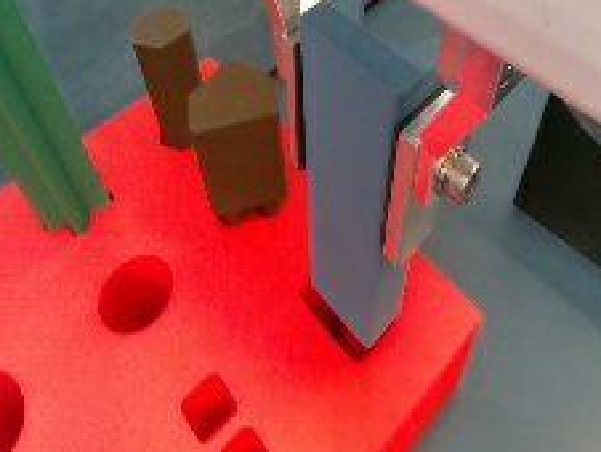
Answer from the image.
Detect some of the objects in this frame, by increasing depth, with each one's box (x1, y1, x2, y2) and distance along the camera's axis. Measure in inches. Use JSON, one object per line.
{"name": "brown block", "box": [189, 61, 287, 223], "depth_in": 7.2}
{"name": "brown block", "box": [133, 8, 199, 149], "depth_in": 8.3}

